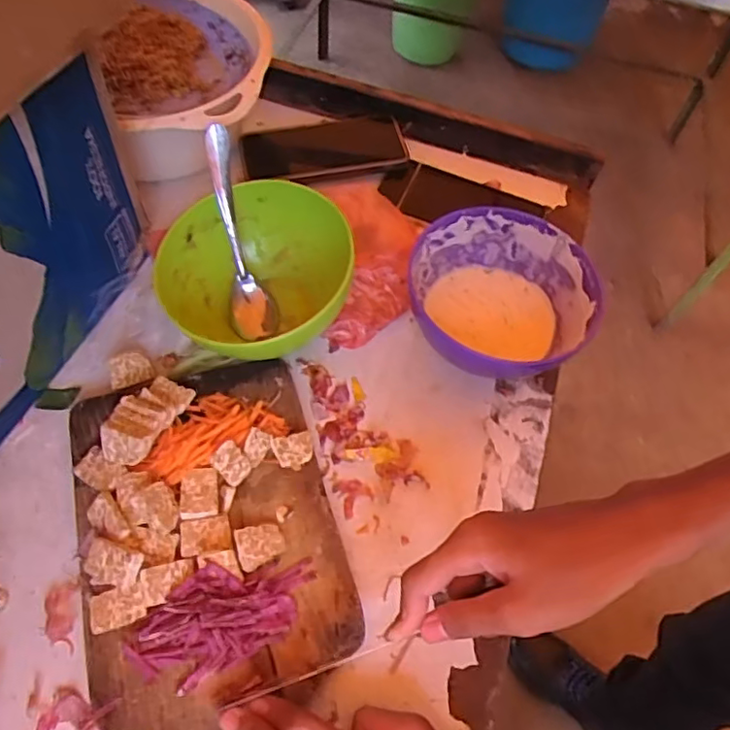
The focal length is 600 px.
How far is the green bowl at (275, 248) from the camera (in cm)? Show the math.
Edge pixels: (153, 269), (353, 269)
Real span across the line of sight ≈ 16.2 cm
Span in pixels = 353 − 153 = 200 px
Distance = focal length × real span ÷ span in pixels = 600 × 16.2 ÷ 200 = 48.6 cm
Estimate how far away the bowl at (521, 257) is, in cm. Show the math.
Edge pixels: (408, 290), (602, 290)
Real span across the line of sight ≈ 16.2 cm
Span in pixels = 602 − 408 = 194 px
Distance = focal length × real span ÷ span in pixels = 600 × 16.2 ÷ 194 = 50.1 cm
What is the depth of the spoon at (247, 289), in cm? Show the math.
Edge pixels: (225, 127), (258, 341)
Real span across the line of sight ≈ 18.0 cm
Span in pixels = √((258 − 225)² + (341 − 127)²) = 217 px
Distance = focal length × real span ÷ span in pixels = 600 × 18.0 ÷ 217 = 49.8 cm
